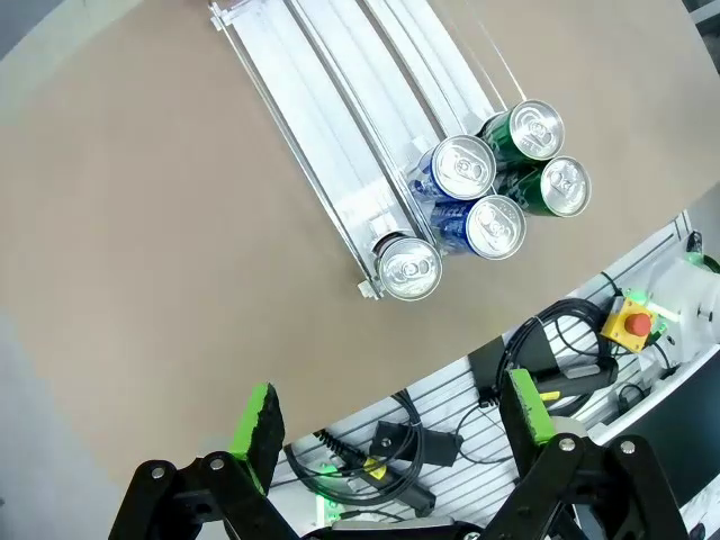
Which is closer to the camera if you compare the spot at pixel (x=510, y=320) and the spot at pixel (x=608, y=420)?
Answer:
spot at pixel (x=510, y=320)
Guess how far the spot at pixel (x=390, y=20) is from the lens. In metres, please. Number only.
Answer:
0.440
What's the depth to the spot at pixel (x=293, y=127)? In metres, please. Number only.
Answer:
0.442
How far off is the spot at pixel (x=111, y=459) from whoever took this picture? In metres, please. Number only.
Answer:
0.465
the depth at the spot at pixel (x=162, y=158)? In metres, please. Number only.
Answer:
0.433
